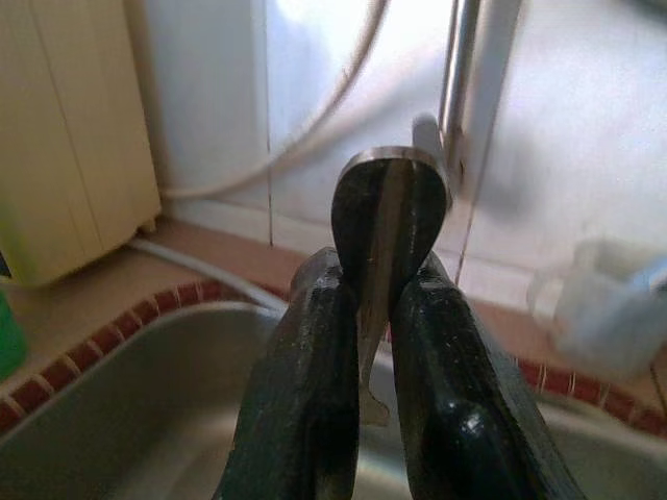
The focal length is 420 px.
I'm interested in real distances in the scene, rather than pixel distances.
The distance of point (501, 122) from point (462, 222) is about 8 centimetres.
The distance between the camera and the thin metal utensil at (381, 240) comes out to 8 centimetres.
Point (379, 250) appears at a camera distance of 8 centimetres.
Of point (283, 351) and point (39, 461), the camera is closer to point (283, 351).
